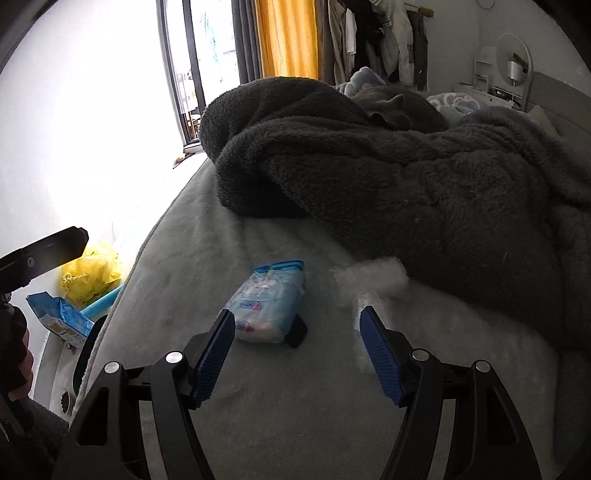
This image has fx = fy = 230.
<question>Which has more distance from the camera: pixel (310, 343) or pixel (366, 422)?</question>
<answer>Pixel (310, 343) is further.</answer>
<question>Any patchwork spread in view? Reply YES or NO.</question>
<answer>NO</answer>
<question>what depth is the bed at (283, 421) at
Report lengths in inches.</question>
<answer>Around 4.5 inches.</answer>
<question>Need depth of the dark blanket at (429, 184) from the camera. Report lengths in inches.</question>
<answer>7.9 inches.</answer>
